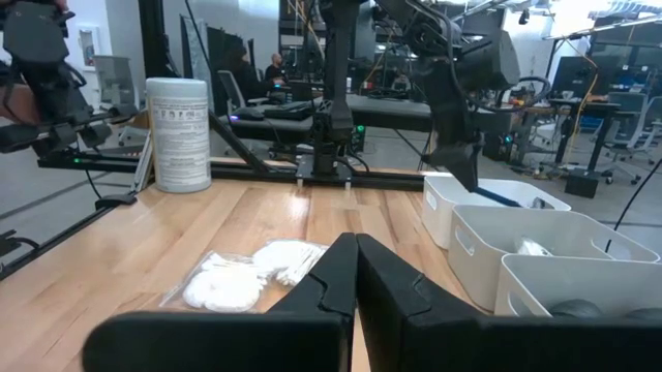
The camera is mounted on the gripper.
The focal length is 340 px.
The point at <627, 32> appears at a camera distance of 381.7 cm.
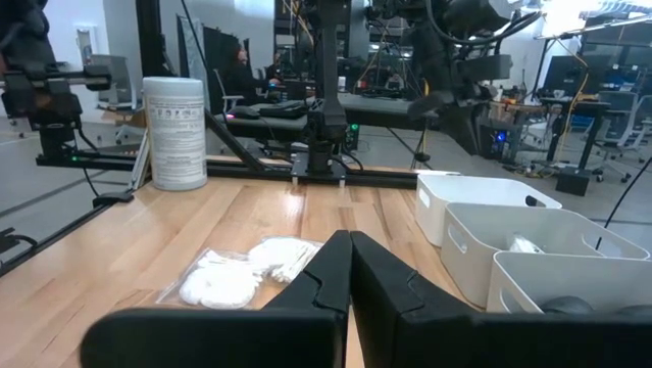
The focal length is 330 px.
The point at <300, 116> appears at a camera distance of 122.3 cm.
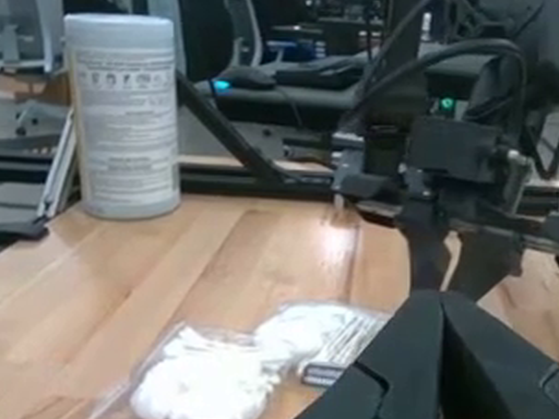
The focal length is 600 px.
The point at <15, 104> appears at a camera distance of 411.9 cm.
